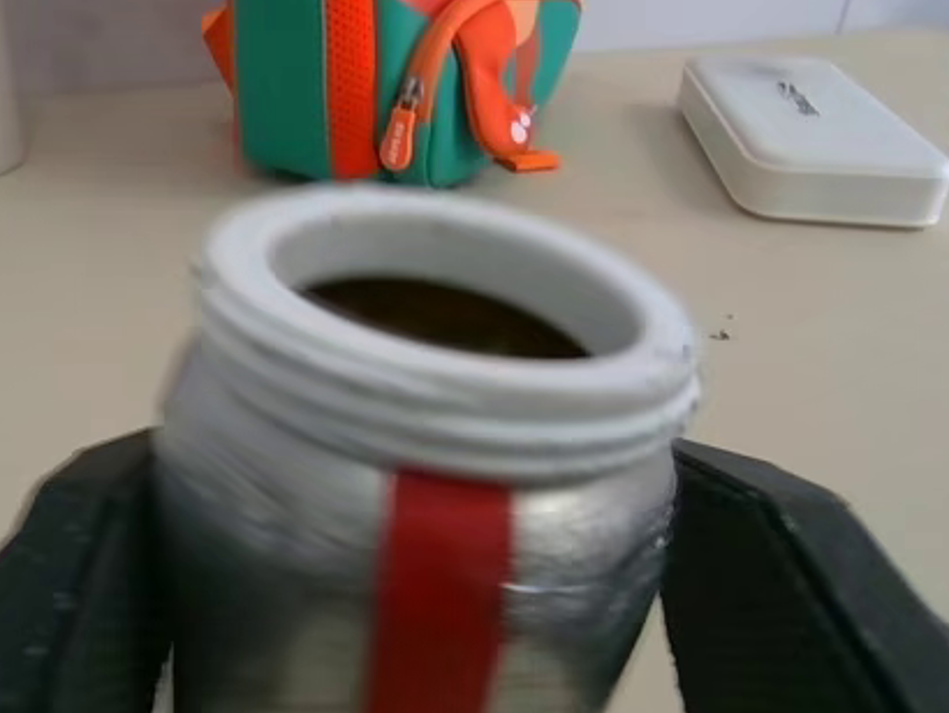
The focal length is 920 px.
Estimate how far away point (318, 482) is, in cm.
6.3
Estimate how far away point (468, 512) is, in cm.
6.3
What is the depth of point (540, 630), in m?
0.067
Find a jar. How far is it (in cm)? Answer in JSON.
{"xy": [420, 607], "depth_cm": 6.5}
